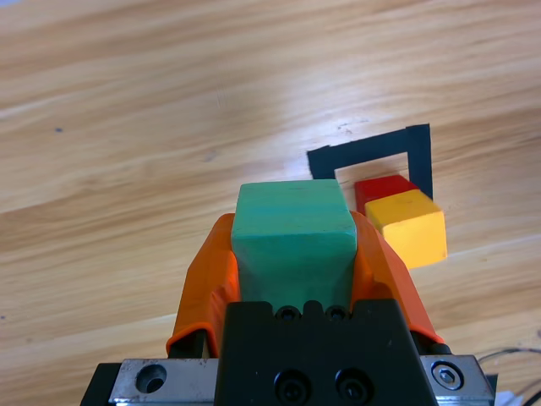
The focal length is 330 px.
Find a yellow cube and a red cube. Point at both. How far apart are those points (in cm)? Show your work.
Yellow cube: at (410, 222), depth: about 21.4 cm
Red cube: at (370, 189), depth: about 26.8 cm
Difference in the image plane: about 2.5 cm
Depth difference = 26.8 - 21.4 = 5.4 cm
Straight-line distance = sqrt(difference in the image plane^2 + depth difference^2) = sqrt(2.5^2 + 5.4^2) = 6.0 cm
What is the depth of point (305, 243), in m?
0.105
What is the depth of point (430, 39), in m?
0.246
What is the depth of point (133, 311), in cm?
32.9
